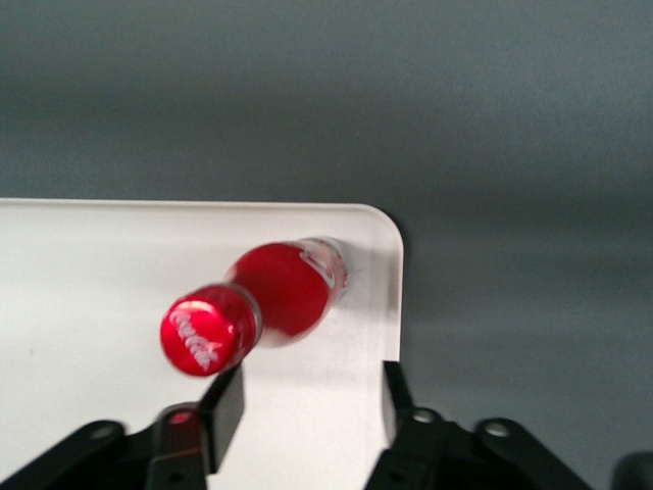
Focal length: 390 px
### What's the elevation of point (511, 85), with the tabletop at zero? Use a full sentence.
Point (511, 85) is 0.0 centimeters above the tabletop.

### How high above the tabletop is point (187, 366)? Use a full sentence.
Measured up from the tabletop, point (187, 366) is at 17.6 centimeters.

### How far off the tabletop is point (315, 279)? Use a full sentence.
Point (315, 279) is 10.6 centimeters above the tabletop.

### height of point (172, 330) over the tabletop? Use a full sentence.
Measured up from the tabletop, point (172, 330) is at 17.5 centimeters.

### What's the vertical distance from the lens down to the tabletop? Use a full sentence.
The camera is 29.6 centimeters above the tabletop.

